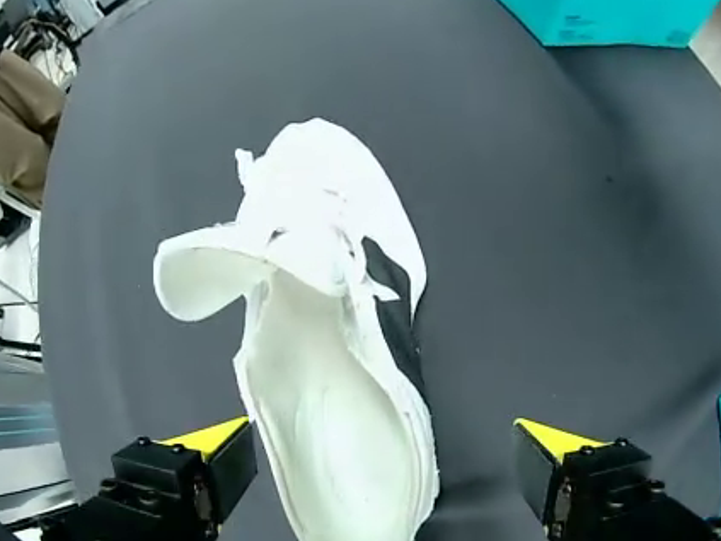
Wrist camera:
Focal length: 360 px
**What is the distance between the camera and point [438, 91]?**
11.7 inches

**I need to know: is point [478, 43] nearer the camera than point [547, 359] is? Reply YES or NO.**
NO

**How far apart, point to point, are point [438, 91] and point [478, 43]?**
3.6 inches

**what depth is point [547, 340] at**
9.1 inches

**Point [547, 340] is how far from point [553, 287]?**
1.6 inches

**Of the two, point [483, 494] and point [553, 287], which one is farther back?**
point [553, 287]

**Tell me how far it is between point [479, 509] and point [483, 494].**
0.5 inches

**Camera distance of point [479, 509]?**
8.1 inches

